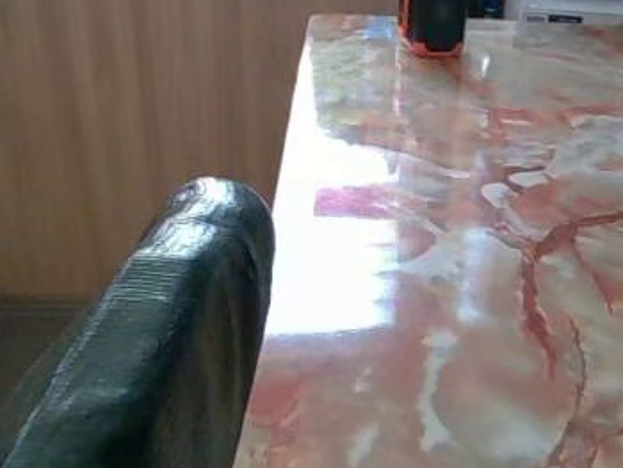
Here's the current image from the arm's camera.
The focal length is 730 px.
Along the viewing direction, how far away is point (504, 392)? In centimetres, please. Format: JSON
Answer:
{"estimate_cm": 26.5}
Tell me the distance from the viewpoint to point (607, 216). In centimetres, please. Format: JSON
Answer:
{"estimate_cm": 37.6}
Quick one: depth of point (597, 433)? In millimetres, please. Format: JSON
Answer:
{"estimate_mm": 245}
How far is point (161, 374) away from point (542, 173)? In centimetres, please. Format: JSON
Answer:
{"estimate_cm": 38.9}
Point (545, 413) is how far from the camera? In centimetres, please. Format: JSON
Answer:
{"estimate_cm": 25.5}
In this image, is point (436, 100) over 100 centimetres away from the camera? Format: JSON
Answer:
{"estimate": false}
